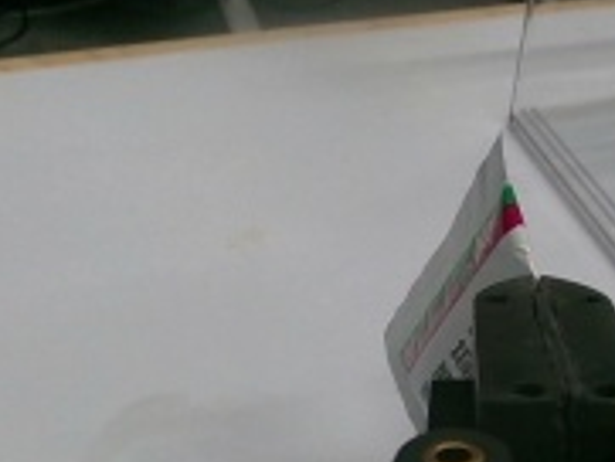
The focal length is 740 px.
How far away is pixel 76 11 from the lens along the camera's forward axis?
1.677 meters

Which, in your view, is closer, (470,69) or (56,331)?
(56,331)

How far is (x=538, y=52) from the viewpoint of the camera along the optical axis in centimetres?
26.0

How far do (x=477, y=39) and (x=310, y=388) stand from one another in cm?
21.2

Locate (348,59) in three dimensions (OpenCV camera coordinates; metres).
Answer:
(0.020, -0.075, 0.335)

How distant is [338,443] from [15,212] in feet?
0.455

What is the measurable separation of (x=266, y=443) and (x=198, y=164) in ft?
0.397

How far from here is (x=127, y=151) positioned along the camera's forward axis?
0.288 metres

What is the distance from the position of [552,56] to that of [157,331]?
0.158 metres

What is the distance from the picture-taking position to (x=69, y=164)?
0.283 m

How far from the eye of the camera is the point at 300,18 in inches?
67.55

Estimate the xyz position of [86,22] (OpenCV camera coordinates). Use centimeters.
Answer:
(-43.5, -42.3, 167.9)

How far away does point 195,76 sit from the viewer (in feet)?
1.067

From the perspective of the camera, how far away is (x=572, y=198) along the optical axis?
0.252 meters

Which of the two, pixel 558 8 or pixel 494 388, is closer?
pixel 494 388

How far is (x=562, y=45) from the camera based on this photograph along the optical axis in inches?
9.60

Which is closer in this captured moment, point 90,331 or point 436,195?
point 90,331
